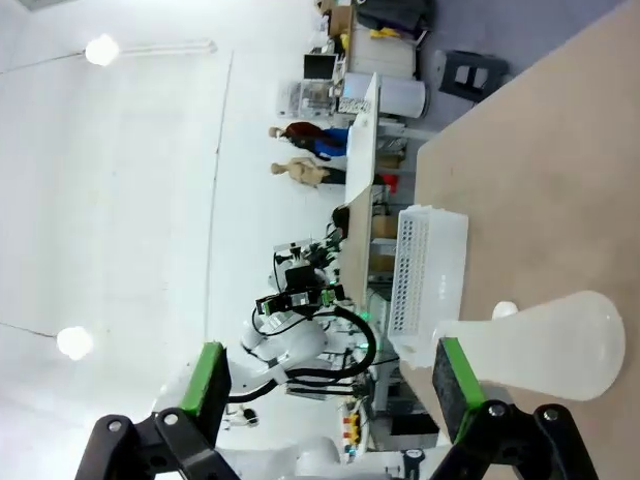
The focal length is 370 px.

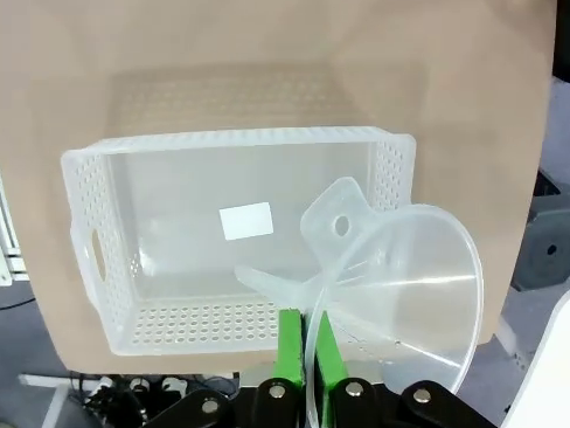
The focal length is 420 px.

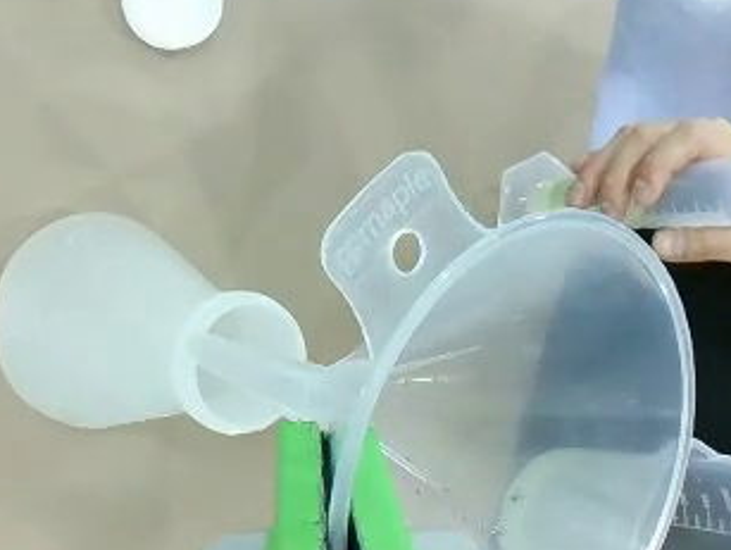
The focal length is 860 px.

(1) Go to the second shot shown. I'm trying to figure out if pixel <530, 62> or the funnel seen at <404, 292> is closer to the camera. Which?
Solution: the funnel seen at <404, 292>
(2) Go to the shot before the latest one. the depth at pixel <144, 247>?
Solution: 0.4 metres
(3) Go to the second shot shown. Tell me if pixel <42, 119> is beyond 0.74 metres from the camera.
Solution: no
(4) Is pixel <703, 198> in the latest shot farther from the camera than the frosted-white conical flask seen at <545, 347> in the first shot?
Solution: yes
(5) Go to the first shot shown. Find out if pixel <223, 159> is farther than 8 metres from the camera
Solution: no
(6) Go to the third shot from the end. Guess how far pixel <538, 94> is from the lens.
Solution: 0.4 metres
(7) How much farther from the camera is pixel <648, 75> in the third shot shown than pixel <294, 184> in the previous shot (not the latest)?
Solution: 1.6 metres
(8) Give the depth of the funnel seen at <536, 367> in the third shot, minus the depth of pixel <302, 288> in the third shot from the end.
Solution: -0.5 metres
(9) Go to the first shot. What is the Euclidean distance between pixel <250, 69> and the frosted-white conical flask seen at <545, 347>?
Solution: 4.8 metres
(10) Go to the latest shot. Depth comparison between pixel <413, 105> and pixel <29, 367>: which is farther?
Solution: pixel <413, 105>
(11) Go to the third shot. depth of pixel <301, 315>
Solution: 0.5 metres
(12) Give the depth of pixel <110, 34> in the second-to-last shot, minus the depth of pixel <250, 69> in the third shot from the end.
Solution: -4.1 metres
